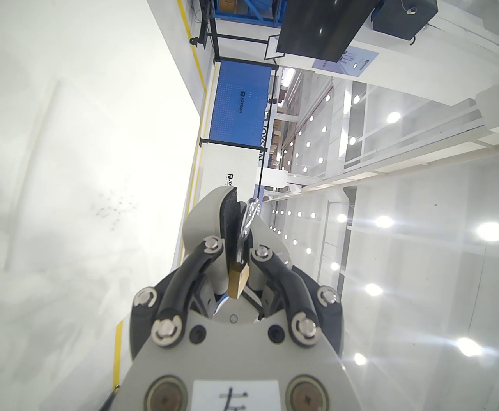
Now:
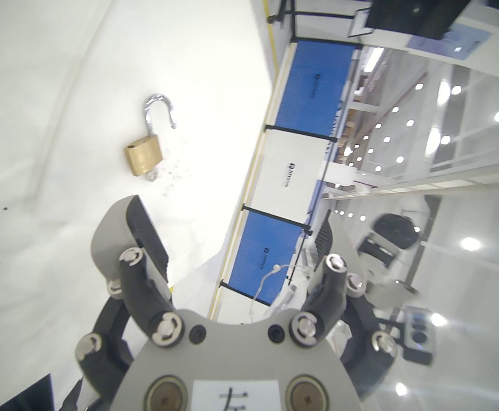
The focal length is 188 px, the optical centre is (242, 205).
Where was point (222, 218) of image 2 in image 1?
[168, 239]
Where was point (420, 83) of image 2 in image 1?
[328, 95]
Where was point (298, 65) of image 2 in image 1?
[224, 83]
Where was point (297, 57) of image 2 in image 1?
[222, 75]
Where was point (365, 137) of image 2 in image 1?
[291, 144]
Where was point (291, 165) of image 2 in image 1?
[230, 175]
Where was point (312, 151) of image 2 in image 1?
[247, 161]
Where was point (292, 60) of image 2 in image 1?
[217, 78]
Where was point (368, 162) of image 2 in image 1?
[296, 165]
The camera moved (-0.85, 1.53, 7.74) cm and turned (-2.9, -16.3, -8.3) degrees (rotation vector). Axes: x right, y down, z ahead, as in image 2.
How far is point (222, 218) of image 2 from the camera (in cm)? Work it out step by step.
In image 1: (168, 239)
Lens distortion: small
Corrected for the turn = (168, 239) rotated by (2.9, 16.3, 8.3) degrees = (222, 221)
Shift in y = 221 − 218 = 3 px, too small to triangulate
Depth ≈ 58.7 cm
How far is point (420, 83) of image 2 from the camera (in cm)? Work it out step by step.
In image 1: (328, 95)
Lens distortion: too large to triangulate
Depth ≈ 488.0 cm
